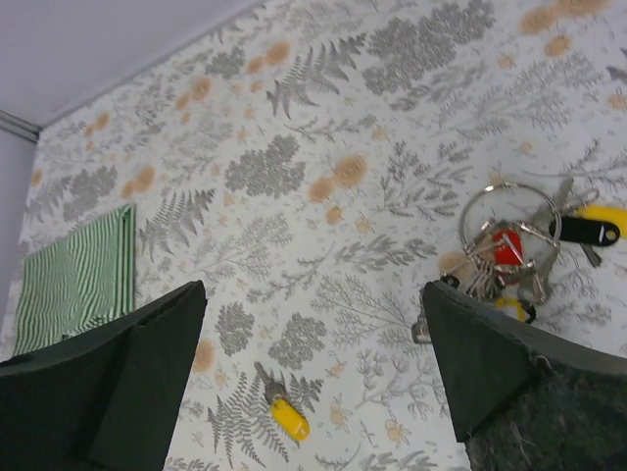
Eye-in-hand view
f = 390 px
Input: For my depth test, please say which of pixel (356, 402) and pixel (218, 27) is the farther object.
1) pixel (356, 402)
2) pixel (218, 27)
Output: 2) pixel (218, 27)
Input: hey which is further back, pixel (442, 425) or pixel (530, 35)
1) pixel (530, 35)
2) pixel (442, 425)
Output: 1) pixel (530, 35)
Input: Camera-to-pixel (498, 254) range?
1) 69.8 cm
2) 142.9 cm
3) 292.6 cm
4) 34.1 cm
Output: 4) 34.1 cm
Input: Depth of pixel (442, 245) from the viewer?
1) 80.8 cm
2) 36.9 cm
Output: 2) 36.9 cm
